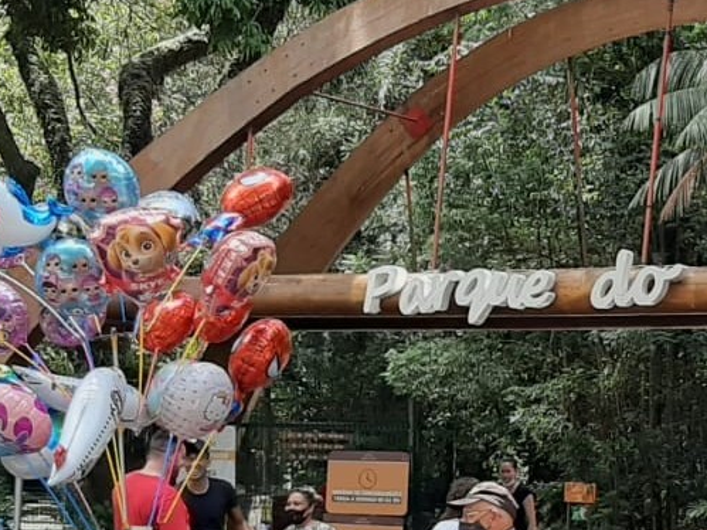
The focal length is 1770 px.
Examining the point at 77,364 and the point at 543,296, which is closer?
the point at 543,296

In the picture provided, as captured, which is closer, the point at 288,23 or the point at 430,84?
the point at 430,84

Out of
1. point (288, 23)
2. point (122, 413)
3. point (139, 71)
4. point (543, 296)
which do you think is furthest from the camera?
point (288, 23)

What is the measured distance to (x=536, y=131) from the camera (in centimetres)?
2430

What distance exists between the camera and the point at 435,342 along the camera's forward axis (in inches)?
1005

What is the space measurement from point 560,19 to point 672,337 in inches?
534

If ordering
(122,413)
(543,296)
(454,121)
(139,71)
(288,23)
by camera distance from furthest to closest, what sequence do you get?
(288,23) > (139,71) > (454,121) > (543,296) > (122,413)

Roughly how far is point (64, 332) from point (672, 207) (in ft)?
50.1

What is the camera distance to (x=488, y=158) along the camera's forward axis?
79.5ft

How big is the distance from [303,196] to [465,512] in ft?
62.1

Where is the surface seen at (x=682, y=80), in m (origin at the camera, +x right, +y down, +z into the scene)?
(4.23, -2.40, 22.71)

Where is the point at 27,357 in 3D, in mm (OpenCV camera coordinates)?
(-1512, 440, 8599)

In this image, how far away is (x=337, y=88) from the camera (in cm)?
2438

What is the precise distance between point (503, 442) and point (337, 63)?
14.9 metres

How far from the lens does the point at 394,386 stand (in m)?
25.6

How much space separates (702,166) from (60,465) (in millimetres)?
15969

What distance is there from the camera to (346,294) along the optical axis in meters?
11.8

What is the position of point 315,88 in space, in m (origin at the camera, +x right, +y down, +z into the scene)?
(-0.25, -1.22, 12.51)

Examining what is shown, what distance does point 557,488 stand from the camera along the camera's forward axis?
26061 mm

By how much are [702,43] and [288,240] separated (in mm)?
11407

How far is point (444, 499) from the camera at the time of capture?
14.1 metres

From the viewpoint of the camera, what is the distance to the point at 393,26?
11.6 meters

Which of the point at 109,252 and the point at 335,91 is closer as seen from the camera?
the point at 109,252
